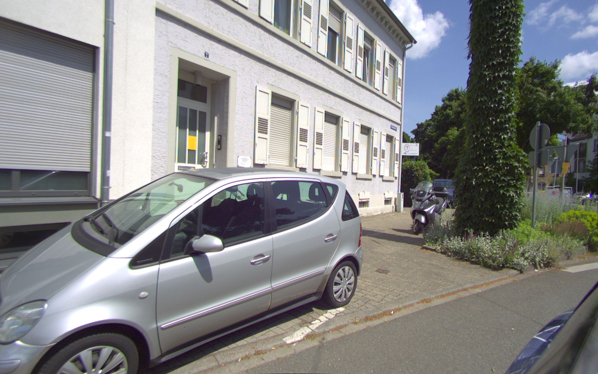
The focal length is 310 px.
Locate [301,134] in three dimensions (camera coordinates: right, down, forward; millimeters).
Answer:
(177, -1375, 9102)

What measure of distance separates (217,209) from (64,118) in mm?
2992

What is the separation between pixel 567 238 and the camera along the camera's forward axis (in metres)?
6.58

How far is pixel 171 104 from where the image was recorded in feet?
19.5

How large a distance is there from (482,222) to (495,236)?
0.35 meters

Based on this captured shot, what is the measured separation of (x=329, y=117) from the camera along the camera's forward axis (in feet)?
34.9

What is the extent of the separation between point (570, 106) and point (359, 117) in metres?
18.7

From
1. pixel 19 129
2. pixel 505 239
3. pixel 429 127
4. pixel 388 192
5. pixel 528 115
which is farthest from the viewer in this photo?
pixel 429 127

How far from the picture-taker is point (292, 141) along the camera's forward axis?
8999 millimetres

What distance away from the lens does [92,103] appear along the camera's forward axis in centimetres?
506

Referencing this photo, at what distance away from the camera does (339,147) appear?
10968 millimetres

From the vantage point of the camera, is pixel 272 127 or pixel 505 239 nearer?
pixel 505 239

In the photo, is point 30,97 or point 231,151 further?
point 231,151

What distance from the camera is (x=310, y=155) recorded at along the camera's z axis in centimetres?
961

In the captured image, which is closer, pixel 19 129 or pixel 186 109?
pixel 19 129

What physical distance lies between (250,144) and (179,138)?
5.41 feet

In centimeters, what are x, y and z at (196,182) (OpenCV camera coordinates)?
(-87, -1, 272)

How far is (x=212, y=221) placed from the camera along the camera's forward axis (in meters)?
3.89

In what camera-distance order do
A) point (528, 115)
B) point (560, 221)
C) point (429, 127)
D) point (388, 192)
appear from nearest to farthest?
1. point (560, 221)
2. point (388, 192)
3. point (528, 115)
4. point (429, 127)

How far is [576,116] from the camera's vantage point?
21496mm

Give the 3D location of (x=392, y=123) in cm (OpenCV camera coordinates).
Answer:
(463, -272, 1463)

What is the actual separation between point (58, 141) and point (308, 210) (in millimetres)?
3991

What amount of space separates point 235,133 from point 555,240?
7.21 m
